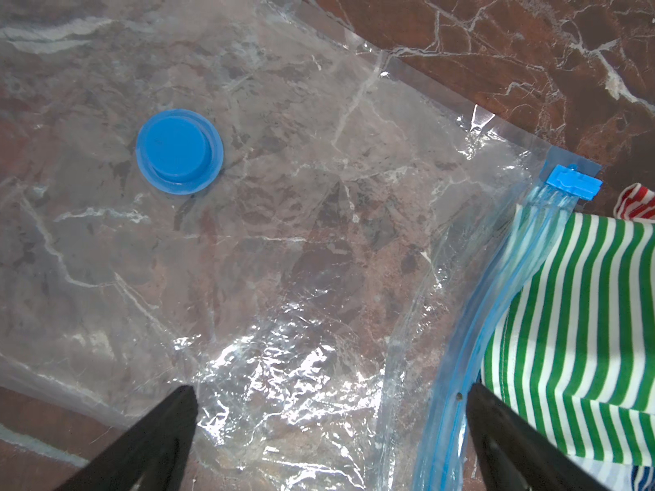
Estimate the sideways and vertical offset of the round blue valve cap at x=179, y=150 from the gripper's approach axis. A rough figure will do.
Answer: 9 centimeters left; 6 centimeters up
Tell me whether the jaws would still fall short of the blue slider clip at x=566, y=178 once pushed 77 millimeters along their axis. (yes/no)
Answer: yes
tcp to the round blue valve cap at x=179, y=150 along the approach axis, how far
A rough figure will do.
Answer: about 12 centimeters
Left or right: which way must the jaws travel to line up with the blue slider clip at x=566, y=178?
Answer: right
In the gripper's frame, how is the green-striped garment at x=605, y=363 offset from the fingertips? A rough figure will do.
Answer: 17 centimeters right; 5 centimeters down; 6 centimeters forward
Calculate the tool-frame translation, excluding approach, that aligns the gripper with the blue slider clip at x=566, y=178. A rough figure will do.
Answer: 17 centimeters right; 4 centimeters up
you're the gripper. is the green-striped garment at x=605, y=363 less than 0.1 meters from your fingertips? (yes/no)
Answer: no
